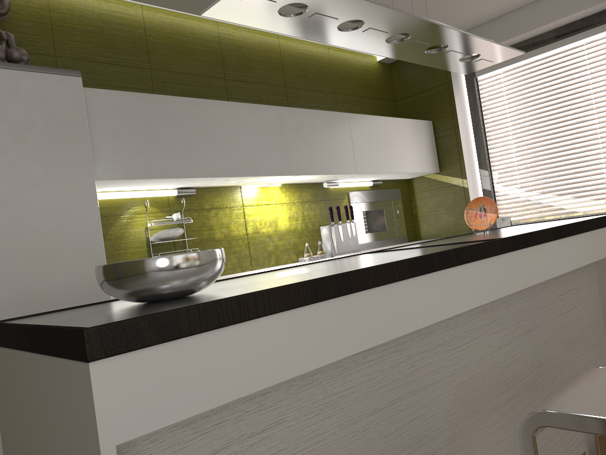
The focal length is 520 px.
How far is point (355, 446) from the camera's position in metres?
1.51

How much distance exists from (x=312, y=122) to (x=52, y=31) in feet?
5.10

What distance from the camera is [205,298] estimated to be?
3.77 feet

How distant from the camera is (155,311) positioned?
101 cm

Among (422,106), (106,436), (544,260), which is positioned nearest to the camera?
(106,436)

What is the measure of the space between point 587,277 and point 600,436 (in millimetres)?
826

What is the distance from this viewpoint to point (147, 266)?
115 cm

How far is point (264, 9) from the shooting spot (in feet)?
5.60

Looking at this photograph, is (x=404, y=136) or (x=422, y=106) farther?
(x=422, y=106)

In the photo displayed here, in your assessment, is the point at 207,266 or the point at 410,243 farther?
the point at 410,243

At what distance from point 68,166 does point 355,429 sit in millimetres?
1548

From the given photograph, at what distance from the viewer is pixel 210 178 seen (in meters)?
2.83

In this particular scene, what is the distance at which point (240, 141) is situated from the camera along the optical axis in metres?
2.98

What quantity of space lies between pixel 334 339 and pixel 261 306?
0.23 metres

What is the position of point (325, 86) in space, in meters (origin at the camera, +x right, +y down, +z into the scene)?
(0.17, -1.08, 4.03)

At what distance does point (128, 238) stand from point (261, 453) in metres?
1.80

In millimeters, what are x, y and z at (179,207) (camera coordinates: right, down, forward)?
(-715, -115, 3040)

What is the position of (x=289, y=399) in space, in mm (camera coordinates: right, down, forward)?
(-36, 447, 1365)

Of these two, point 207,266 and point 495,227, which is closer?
point 207,266

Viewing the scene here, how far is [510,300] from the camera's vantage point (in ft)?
7.38

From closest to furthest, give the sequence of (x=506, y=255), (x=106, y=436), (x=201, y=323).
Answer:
(x=106, y=436)
(x=201, y=323)
(x=506, y=255)

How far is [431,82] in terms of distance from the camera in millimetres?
4364

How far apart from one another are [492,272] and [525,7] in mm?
2824
